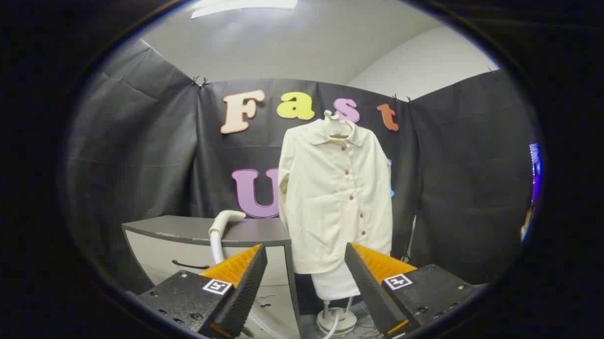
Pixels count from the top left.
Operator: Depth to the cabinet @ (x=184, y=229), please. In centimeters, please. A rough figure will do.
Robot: 35
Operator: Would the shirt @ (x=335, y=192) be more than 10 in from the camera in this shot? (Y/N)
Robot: Y.
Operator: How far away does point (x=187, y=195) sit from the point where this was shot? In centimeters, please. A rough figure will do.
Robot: 70
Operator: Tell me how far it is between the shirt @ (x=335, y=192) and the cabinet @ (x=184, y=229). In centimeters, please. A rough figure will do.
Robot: 51
